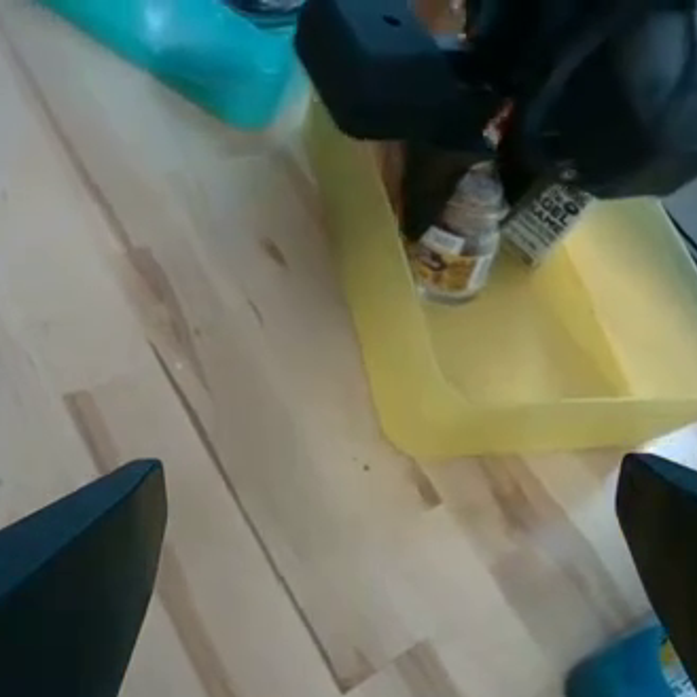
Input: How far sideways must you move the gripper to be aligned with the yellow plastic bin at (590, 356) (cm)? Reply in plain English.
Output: In the left-right direction, the yellow plastic bin at (590, 356) is displaced from the claw by 13.1cm right.
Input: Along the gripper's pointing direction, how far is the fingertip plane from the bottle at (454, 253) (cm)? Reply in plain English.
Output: In the gripper's forward direction, the gap from the tips to the bottle at (454, 253) measures 23.8cm.
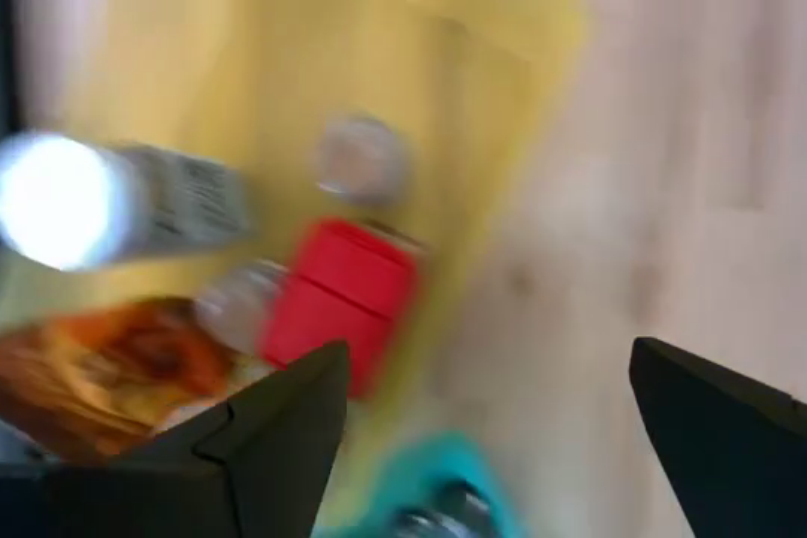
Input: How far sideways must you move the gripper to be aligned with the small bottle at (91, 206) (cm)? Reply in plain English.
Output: In the left-right direction, the small bottle at (91, 206) is displaced from the claw by 13.1cm left.
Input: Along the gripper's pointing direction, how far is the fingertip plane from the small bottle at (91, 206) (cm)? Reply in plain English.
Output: In the gripper's forward direction, the gap from the tips to the small bottle at (91, 206) measures 6.3cm.
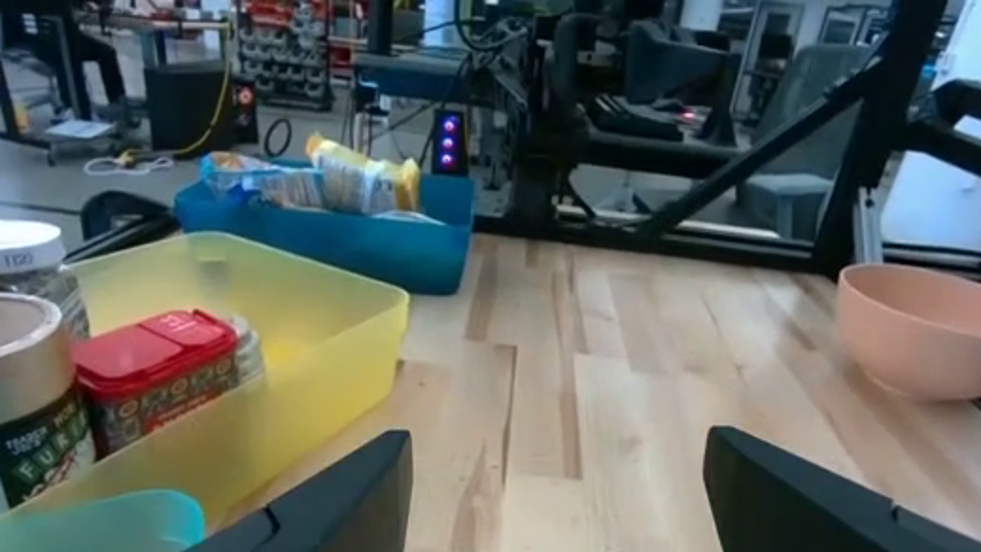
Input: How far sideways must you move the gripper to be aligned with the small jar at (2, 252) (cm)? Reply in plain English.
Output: In the left-right direction, the small jar at (2, 252) is displaced from the claw by 24.2cm left.
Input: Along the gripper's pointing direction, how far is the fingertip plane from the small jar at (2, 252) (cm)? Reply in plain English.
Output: In the gripper's forward direction, the gap from the tips to the small jar at (2, 252) measures 17.9cm.
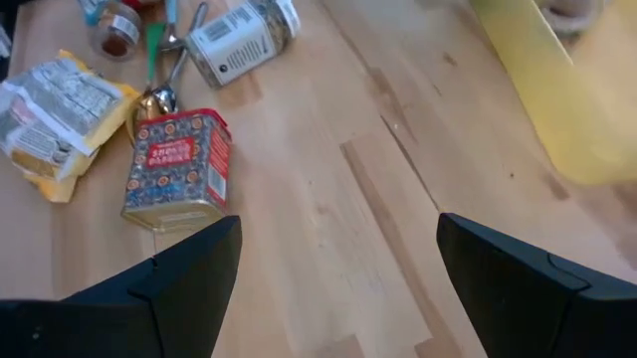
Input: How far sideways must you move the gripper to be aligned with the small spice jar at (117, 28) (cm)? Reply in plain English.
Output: In the left-right direction, the small spice jar at (117, 28) is displaced from the claw by 21.9cm left.
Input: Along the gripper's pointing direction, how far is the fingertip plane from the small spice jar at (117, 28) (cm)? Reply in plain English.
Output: In the gripper's forward direction, the gap from the tips to the small spice jar at (117, 28) measures 27.2cm.
